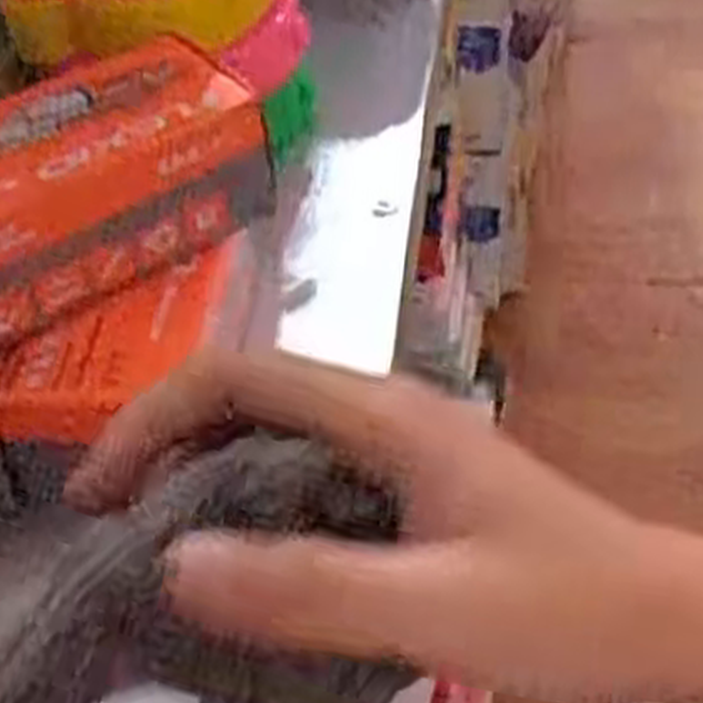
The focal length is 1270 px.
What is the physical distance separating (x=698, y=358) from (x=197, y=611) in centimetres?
156.1

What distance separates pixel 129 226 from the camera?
15.25 inches

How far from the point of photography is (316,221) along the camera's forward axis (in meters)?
0.498

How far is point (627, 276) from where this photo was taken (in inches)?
70.33

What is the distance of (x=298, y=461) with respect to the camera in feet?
0.838

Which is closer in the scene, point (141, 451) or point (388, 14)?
point (141, 451)

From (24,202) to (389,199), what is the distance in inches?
6.80

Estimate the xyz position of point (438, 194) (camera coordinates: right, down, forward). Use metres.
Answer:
(0.049, -0.089, 0.726)

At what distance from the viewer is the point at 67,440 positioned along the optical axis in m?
0.373

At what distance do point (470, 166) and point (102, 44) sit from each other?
17.64 inches

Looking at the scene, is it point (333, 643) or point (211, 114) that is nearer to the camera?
point (333, 643)

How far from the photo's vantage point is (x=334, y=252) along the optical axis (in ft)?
1.604

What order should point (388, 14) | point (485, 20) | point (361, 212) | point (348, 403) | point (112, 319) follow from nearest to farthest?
point (348, 403)
point (112, 319)
point (361, 212)
point (388, 14)
point (485, 20)

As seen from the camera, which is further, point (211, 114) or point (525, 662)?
point (211, 114)

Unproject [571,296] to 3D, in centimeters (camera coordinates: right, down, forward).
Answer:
(30.0, -7.5, 173.6)

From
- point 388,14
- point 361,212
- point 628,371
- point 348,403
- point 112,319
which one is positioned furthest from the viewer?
point 628,371

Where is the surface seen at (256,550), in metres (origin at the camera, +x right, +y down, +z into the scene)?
(-0.018, 0.038, 0.242)

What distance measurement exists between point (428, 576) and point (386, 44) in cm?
47.8

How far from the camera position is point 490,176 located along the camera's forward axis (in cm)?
92.0

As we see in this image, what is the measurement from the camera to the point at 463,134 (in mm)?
875

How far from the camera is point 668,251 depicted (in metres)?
1.883

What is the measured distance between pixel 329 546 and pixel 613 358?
4.913ft

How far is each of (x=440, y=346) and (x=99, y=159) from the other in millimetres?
465
